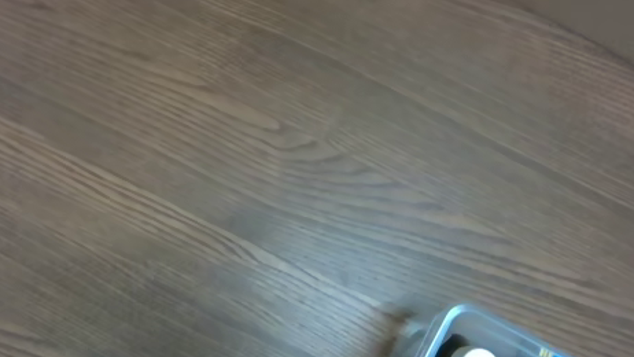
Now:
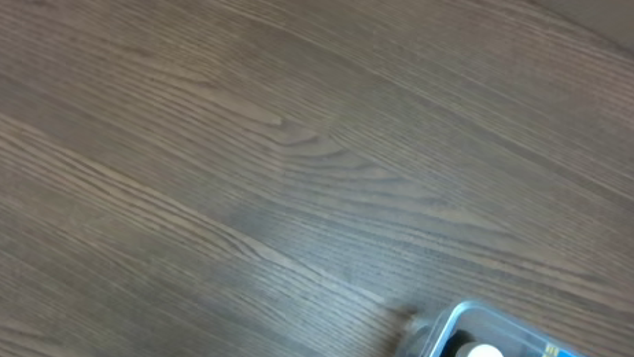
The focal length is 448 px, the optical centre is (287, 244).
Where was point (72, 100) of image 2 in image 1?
[70, 103]
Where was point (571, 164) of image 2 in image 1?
[566, 170]
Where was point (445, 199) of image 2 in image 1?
[441, 204]
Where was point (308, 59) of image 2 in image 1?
[306, 64]
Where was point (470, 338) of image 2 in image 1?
[464, 342]
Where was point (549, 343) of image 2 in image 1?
[543, 348]
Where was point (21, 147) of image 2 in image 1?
[19, 150]
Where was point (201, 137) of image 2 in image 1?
[198, 141]
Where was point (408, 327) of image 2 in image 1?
[402, 331]
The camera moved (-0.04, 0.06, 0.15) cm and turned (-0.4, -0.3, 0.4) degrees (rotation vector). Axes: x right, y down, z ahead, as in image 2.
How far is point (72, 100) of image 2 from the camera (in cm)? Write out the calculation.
Match in image 1: (70, 103)
Lens distortion: small
With the camera's turn undone = (70, 103) rotated by (0.4, 0.3, -0.4) degrees = (71, 101)
Parallax in x = 71 - 72 = -1 px, too small to triangulate
Depth by eye: about 42.7 cm
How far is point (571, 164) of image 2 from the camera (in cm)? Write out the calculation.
Match in image 1: (566, 170)
Lens distortion: small
With the camera's turn undone = (566, 170) rotated by (0.4, 0.3, -0.4) degrees = (569, 165)
Parallax in x = 569 - 571 = -2 px, too small to triangulate
Depth by eye: about 47.3 cm
